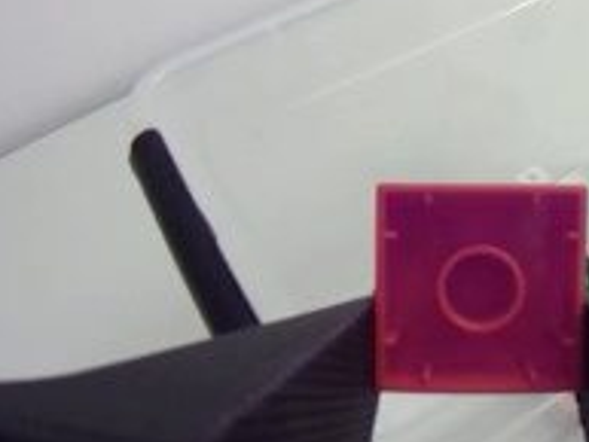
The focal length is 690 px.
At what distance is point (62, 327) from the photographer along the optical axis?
0.431 m

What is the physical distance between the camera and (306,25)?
0.932 ft

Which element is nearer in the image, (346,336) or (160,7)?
(346,336)

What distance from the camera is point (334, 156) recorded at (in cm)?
32.6

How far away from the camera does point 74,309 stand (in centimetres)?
43.9

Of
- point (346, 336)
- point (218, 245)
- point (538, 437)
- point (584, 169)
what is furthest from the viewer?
point (584, 169)

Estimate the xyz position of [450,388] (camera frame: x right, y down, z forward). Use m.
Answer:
(0.023, 0.026, 0.102)

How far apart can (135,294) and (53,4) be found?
23.9cm

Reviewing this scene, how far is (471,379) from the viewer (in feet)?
0.333

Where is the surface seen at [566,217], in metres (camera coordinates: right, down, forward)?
(0.040, 0.000, 0.098)

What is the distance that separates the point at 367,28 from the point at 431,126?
0.070m

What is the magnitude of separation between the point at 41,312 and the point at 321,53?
0.273 metres

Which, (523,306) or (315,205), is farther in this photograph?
(315,205)

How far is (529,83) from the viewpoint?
352 millimetres

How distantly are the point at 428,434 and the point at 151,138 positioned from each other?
14.0 cm

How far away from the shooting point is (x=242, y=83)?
28.6cm

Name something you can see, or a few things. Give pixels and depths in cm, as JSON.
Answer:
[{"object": "red brick", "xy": [483, 285], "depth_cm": 10.1}]

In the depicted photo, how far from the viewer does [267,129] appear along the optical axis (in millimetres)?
303
